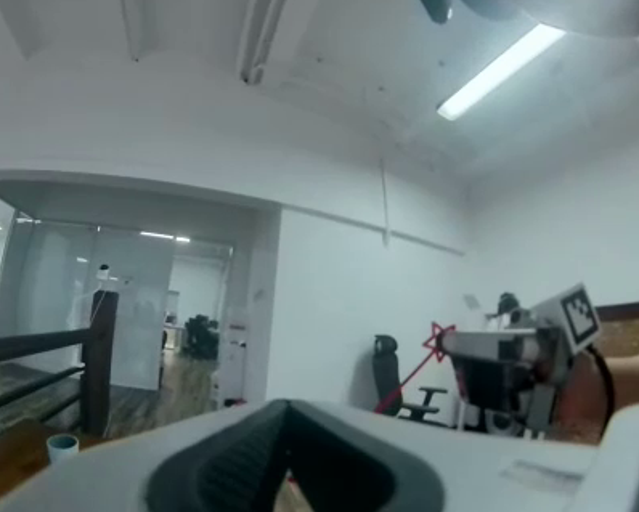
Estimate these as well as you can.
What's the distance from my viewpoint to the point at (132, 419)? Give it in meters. approximately 1.77 m
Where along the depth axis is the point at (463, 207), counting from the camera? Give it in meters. approximately 3.30 m
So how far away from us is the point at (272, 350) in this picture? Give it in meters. approximately 1.82 m
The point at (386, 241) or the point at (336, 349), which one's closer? the point at (336, 349)
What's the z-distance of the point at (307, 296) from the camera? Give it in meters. approximately 2.05 m
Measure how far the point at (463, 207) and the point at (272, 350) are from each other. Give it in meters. approximately 3.21 m
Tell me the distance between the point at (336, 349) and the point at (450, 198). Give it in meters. approximately 2.58 m
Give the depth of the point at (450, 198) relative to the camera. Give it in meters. approximately 3.20 m
